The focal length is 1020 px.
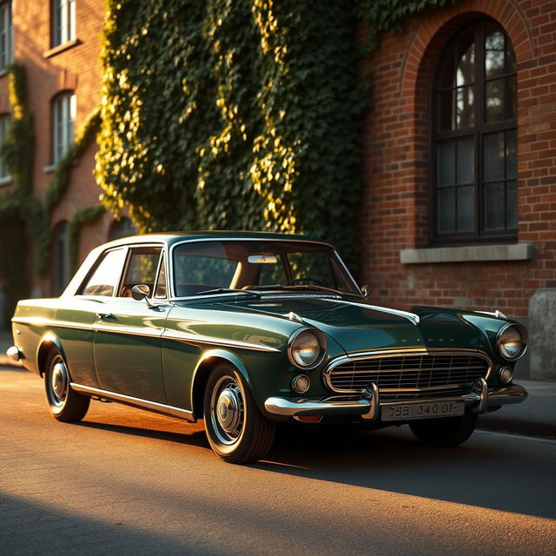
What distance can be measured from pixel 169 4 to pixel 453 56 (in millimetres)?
5202

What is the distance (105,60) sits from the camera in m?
17.7

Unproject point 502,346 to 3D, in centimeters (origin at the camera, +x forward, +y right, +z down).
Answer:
(704, 155, 47)

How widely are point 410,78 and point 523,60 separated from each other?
188 centimetres

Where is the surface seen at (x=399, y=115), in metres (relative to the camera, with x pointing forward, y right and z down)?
(13.76, 1.63, -2.18)

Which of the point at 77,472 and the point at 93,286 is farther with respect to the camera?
the point at 93,286

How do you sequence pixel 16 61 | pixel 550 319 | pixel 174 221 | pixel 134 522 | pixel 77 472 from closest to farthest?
pixel 134 522 < pixel 77 472 < pixel 550 319 < pixel 174 221 < pixel 16 61

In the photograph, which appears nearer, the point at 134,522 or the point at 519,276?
the point at 134,522

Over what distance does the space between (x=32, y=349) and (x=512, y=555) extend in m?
5.93

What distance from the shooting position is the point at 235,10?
48.8 feet

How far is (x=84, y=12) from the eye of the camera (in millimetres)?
21406

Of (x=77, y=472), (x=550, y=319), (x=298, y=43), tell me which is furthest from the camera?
(x=298, y=43)

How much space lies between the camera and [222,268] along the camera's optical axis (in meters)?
7.76

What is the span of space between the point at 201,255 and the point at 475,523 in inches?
134

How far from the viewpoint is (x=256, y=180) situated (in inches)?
564

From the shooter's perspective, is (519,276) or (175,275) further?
(519,276)

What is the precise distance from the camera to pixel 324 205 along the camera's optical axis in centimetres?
1391

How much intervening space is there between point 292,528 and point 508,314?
765 centimetres

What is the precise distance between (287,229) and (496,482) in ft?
26.8

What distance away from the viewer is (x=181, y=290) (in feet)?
24.6

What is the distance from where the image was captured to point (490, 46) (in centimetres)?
1287

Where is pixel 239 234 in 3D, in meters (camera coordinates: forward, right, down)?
(8.01, -0.30, -0.34)

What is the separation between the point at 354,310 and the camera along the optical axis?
6.93 meters
